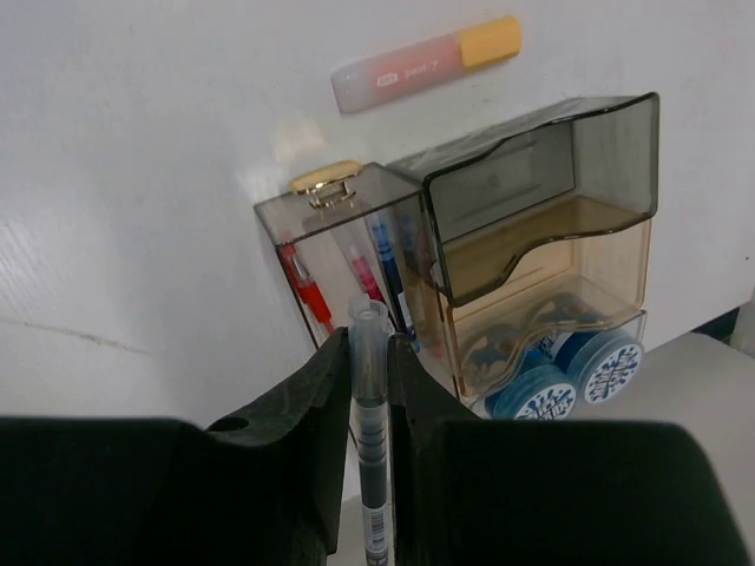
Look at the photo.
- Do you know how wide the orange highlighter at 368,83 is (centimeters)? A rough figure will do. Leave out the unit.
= 2
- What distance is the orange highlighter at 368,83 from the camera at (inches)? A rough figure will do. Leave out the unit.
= 10
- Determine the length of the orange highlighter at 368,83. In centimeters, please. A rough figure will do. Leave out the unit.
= 12
